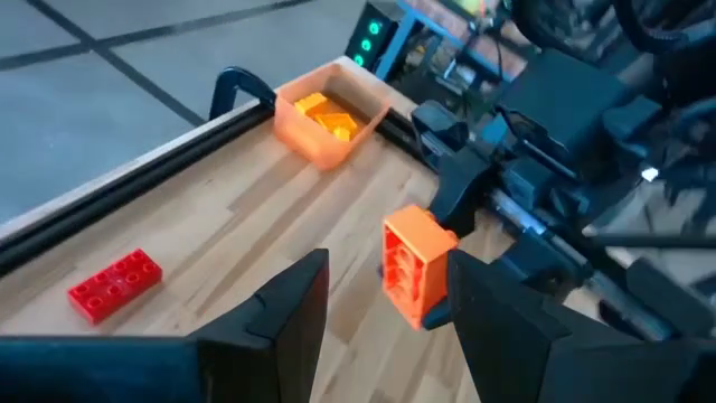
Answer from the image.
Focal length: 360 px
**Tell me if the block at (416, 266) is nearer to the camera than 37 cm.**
Yep

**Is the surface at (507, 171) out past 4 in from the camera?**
Yep

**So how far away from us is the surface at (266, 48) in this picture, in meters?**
It's roughly 2.372 m from the lens.

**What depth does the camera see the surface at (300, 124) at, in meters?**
The surface at (300, 124) sits about 0.505 m away.

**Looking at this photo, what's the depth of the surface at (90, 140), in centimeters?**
Close to 139.3 cm.

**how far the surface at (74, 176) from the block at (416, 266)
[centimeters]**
roughly 151.5 cm

